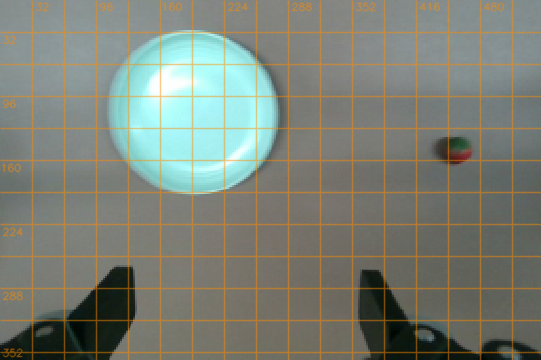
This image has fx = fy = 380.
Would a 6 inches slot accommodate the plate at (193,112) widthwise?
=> no
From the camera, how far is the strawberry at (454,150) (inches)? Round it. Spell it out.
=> nineteen inches
